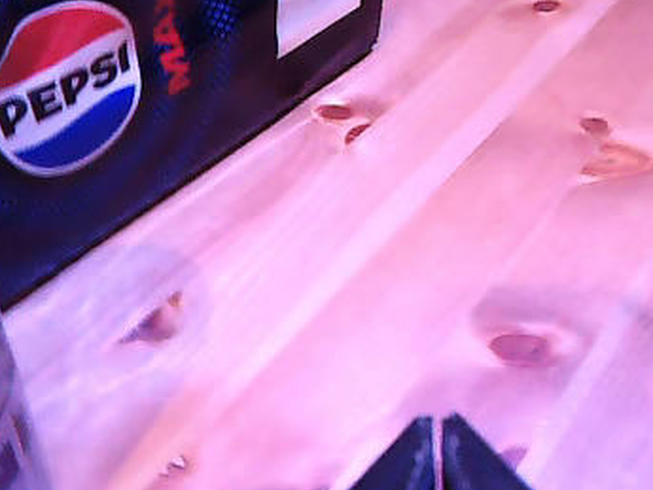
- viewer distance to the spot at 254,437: 28.7 centimetres
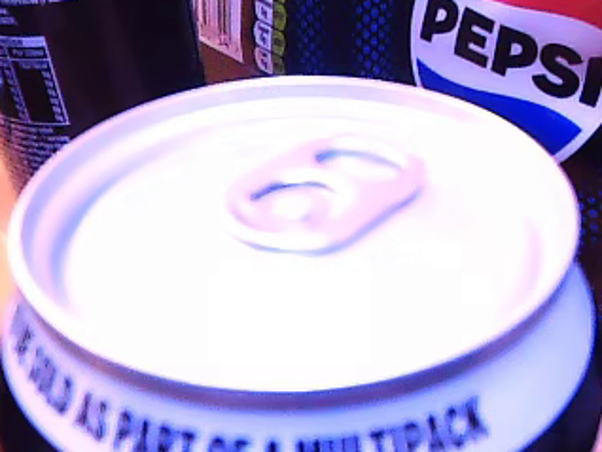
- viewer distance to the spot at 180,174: 9.6 centimetres
